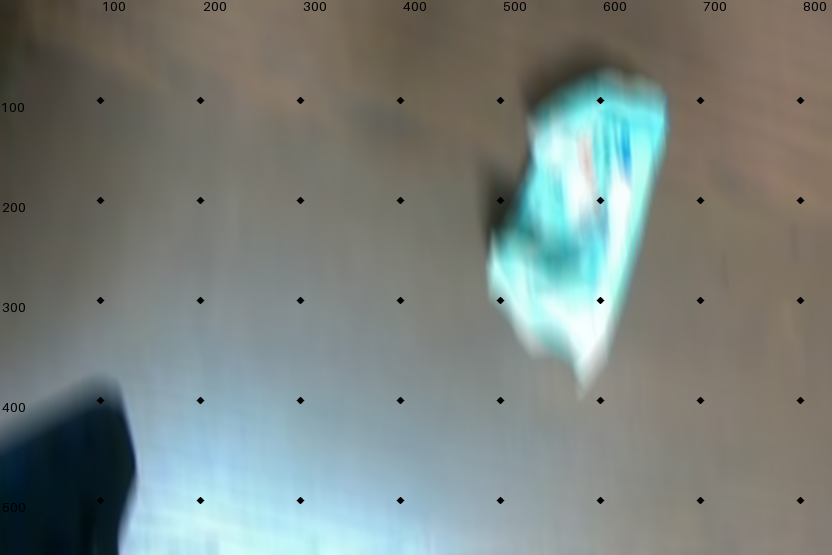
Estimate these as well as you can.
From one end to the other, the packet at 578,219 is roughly eleven centimetres.
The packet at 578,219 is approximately five centimetres in width.
